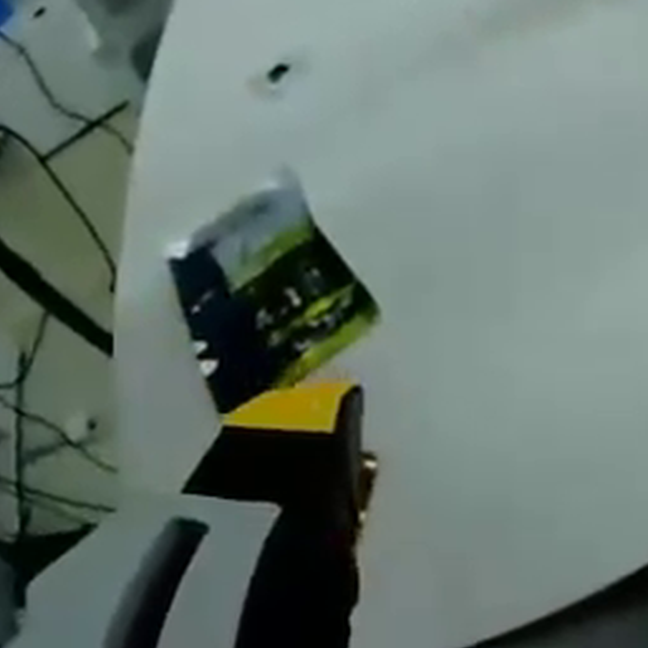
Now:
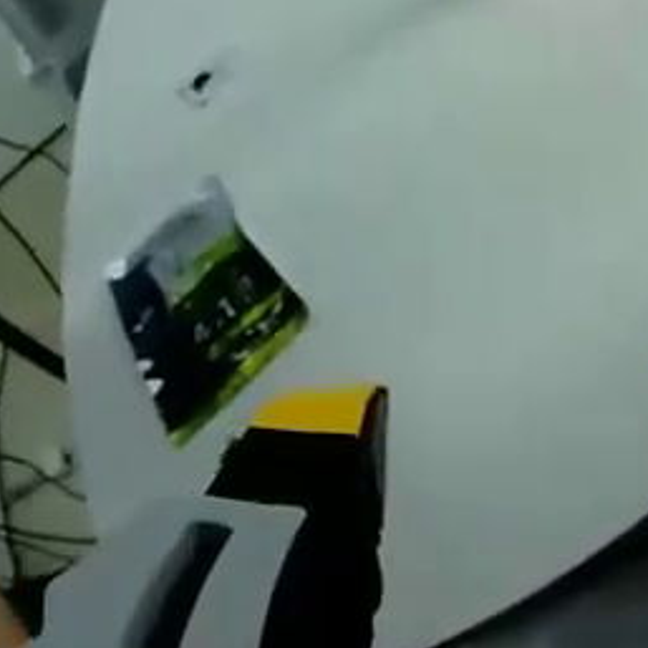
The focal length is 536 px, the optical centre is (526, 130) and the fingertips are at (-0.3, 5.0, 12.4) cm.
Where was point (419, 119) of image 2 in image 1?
[498, 130]
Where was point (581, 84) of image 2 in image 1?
out of view
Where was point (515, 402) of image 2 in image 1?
[567, 410]
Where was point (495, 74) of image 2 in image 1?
[576, 92]
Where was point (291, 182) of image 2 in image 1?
[362, 179]
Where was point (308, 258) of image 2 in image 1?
[380, 255]
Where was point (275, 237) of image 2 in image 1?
[346, 230]
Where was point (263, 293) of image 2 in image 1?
[332, 287]
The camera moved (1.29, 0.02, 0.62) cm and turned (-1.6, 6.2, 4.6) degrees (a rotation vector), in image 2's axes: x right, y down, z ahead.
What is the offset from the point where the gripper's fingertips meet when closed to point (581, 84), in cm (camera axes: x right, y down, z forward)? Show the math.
Same point in image 1: out of view, so can't triangulate
Depth by eye ~ 32.8 cm
Right of the camera = (x - centre x) * depth / focal length = (581 - 526) * 32.8 / 536 = 3.4 cm
Down from the camera = (y - centre y) * depth / focal length = (84 - 130) * 32.8 / 536 = -2.8 cm
From the fingertips = (right, down, depth) - fingertips = (3.4, -2.8, 32.8) - (-0.3, 5.0, 12.4) = (3.7, -7.8, 20.4) cm
Would closing now pinch that exact spot? no
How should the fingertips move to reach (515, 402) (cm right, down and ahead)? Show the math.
Same point in image 1: (567, 410)
Lens distortion: too large to triangulate
Depth by eye ~ 20.6 cm
Right of the camera ~ -0.5 cm
Down from the camera ~ 11.5 cm
From the fingertips = (right, down, depth) - fingertips = (-0.5, 11.5, 20.6) - (-0.3, 5.0, 12.4) = (-0.2, 6.5, 8.2) cm
Would closing now pinch that exact spot? no
